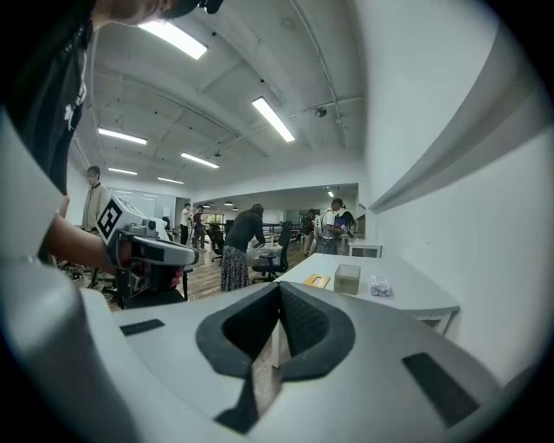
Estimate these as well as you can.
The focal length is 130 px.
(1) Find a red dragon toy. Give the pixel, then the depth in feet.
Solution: This photo doesn't show any red dragon toy.
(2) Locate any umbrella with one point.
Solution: I don't see the umbrella anywhere in the frame.
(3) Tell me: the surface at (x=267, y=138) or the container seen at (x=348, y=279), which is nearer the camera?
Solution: The container seen at (x=348, y=279) is the nearer one.
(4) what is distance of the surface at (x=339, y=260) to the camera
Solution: The camera is 3.9 feet from the surface at (x=339, y=260).
